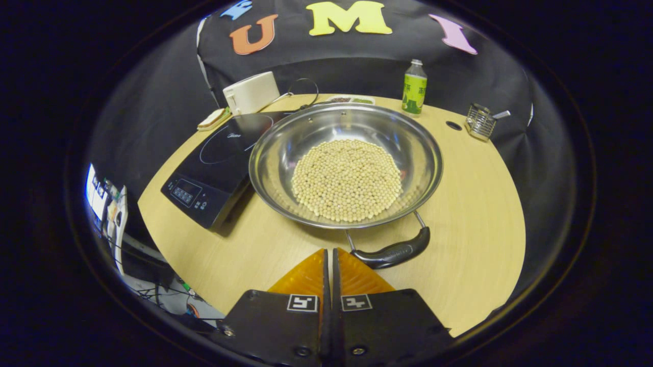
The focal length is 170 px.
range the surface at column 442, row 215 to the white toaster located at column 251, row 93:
65.4 cm
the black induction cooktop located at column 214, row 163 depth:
26.0 cm
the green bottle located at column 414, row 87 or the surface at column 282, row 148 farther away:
the green bottle located at column 414, row 87
